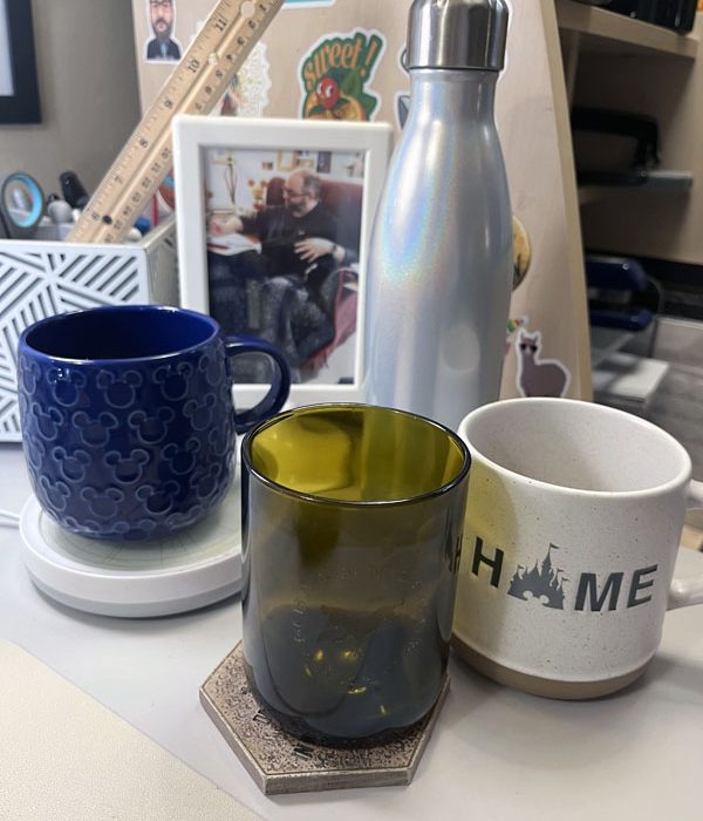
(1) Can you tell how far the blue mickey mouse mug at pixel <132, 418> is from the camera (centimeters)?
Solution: 48.4 centimeters
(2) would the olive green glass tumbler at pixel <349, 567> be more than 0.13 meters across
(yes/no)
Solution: No
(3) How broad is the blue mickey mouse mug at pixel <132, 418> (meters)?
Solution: 0.098 meters
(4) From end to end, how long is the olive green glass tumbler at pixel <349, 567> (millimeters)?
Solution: 124 millimeters
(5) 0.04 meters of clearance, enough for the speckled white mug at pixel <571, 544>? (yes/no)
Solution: No
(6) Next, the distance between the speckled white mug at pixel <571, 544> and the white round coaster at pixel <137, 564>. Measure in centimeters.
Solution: 18.8 centimeters
